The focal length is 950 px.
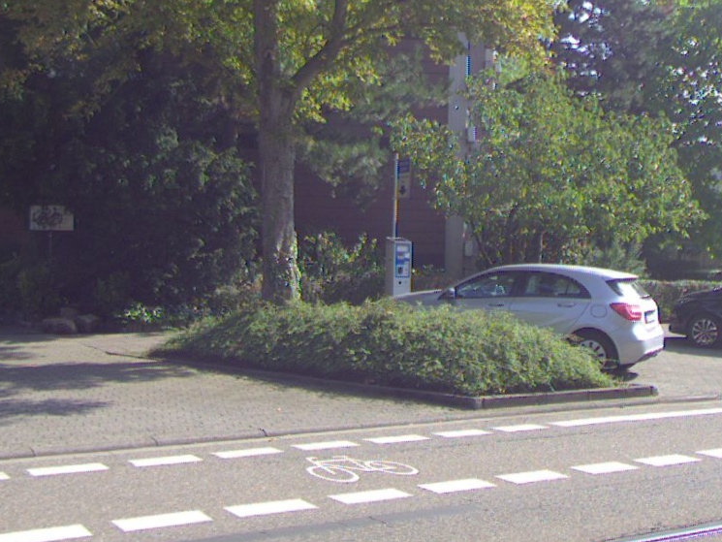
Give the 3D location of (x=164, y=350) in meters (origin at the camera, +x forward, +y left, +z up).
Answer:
(12.60, 2.62, -1.01)

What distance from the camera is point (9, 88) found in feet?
48.4

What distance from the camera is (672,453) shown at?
7.64m

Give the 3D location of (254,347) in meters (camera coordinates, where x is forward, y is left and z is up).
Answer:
(11.70, 1.32, -0.91)

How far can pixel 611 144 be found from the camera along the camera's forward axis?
2210 cm

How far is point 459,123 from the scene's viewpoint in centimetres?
2407

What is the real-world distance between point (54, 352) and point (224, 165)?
4548 millimetres

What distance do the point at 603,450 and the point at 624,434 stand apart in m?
0.86

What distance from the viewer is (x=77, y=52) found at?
15459mm

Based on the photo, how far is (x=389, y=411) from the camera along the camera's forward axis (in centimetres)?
938

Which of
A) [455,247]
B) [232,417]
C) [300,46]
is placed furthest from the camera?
[455,247]

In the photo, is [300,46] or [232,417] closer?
[232,417]

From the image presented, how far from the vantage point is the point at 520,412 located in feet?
31.8

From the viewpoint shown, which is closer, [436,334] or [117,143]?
[436,334]

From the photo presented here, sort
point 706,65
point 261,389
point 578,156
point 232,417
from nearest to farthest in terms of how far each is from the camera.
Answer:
point 232,417 < point 261,389 < point 578,156 < point 706,65

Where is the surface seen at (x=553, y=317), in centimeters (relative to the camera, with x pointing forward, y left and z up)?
(1279, -256, -59)

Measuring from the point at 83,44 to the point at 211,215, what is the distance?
11.4 feet

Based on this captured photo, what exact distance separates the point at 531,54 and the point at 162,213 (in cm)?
675

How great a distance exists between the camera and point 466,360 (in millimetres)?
10364

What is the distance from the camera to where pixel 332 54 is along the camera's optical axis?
43.1 ft

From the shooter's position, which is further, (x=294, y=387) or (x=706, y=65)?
(x=706, y=65)

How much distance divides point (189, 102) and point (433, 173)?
6196 mm

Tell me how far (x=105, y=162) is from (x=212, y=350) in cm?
449
